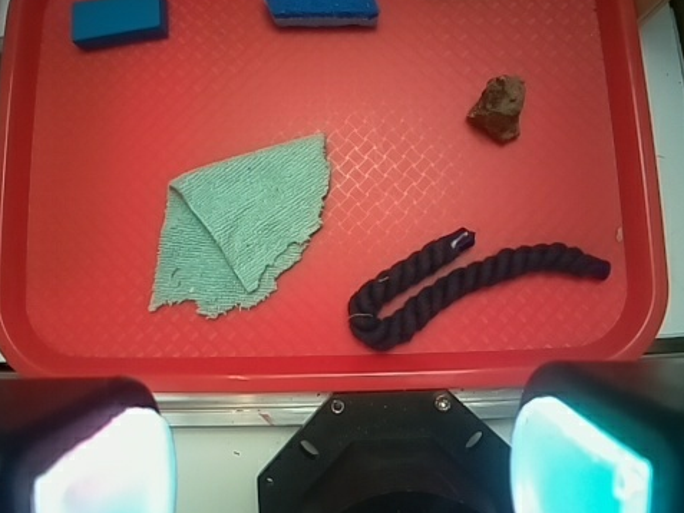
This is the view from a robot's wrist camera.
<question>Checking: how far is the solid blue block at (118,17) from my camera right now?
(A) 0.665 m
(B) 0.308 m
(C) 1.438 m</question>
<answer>(B) 0.308 m</answer>
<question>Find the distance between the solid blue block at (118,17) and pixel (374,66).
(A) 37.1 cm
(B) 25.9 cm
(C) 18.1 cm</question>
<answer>(C) 18.1 cm</answer>
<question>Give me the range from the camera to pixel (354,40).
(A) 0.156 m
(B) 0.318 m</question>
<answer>(B) 0.318 m</answer>
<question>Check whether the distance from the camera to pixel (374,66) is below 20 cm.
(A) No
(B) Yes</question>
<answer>(A) No</answer>
